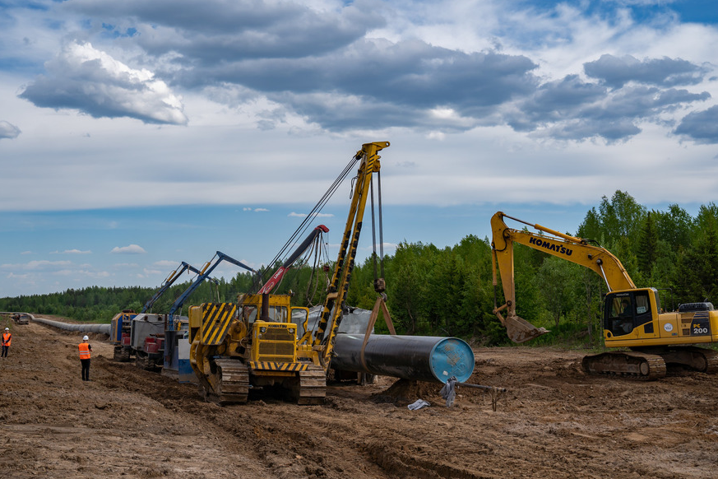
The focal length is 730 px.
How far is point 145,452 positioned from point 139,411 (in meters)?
5.32

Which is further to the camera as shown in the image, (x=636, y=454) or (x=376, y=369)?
(x=376, y=369)

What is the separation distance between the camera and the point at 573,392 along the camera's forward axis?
21.6 m

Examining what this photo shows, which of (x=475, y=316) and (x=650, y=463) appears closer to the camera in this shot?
(x=650, y=463)

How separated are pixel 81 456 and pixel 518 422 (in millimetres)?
9031

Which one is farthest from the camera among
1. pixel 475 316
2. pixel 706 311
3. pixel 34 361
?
pixel 475 316

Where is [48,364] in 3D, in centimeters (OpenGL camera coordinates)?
(-1434, -577, -3368)

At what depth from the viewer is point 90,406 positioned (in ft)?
56.7

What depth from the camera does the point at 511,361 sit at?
34657mm

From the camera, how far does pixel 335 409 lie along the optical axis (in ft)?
59.4

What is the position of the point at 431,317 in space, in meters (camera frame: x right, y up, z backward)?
(6.11, -6.58, -62.18)

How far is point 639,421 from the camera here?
635 inches

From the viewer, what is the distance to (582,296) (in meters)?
46.6

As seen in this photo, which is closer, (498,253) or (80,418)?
(80,418)

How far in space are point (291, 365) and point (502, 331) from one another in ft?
116

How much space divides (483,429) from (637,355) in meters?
11.7

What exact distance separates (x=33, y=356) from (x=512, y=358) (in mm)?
25279

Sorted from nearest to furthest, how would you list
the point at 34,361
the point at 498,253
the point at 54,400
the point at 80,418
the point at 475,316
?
1. the point at 80,418
2. the point at 54,400
3. the point at 498,253
4. the point at 34,361
5. the point at 475,316

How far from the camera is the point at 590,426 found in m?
15.4

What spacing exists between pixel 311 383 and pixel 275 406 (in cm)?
107

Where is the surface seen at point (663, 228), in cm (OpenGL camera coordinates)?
(2881, 105, -7005)

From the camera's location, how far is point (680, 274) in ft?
143

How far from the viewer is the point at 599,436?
46.2 feet
